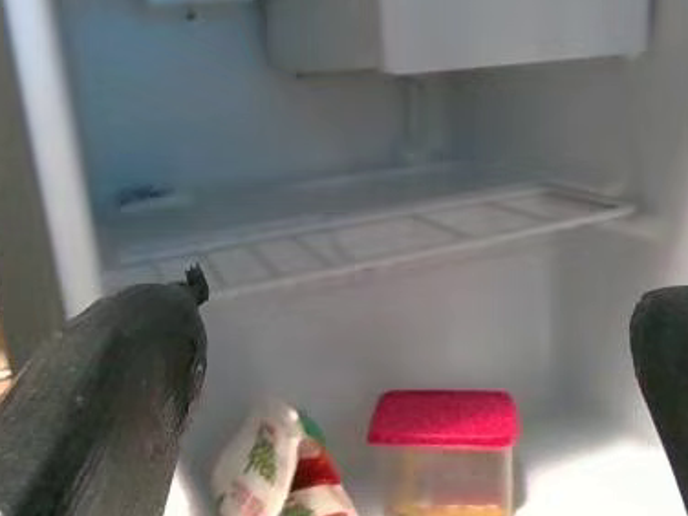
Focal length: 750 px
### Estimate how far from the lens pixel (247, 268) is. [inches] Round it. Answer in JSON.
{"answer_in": 17}

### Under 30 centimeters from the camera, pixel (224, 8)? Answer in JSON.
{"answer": false}

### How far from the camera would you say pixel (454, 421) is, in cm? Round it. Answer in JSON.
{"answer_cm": 47}

